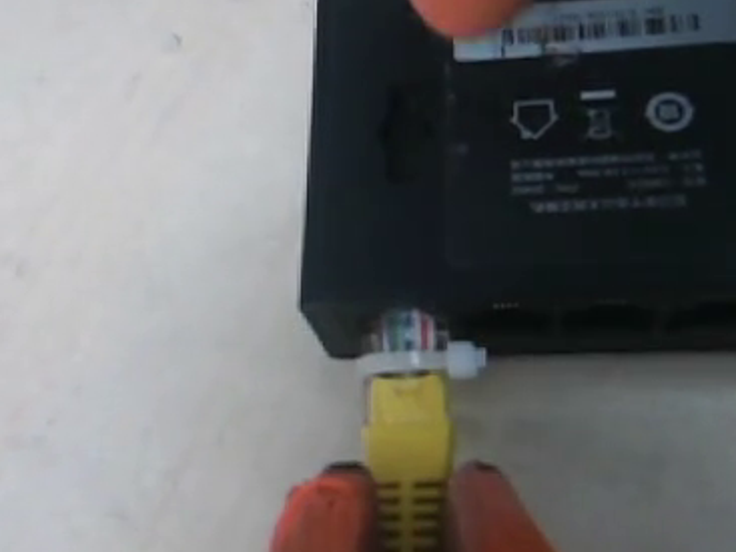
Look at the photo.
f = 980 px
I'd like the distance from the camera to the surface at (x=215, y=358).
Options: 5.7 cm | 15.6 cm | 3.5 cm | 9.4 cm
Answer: 15.6 cm
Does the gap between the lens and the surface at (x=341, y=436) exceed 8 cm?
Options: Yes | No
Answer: Yes
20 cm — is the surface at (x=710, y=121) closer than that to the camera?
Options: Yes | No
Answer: Yes
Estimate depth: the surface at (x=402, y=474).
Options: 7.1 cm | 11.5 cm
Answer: 11.5 cm
